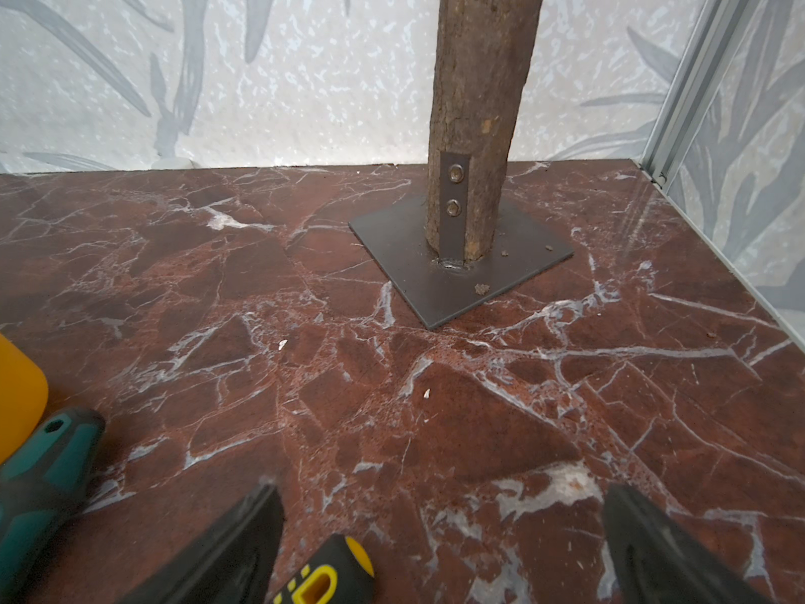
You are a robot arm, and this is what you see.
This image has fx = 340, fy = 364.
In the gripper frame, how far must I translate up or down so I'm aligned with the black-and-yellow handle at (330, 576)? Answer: 0.051 meters down.
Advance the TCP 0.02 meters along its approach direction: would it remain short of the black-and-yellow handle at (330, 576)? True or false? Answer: False.
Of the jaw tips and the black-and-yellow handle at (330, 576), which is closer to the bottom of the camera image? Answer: The black-and-yellow handle at (330, 576).
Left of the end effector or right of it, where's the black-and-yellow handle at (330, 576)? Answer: left
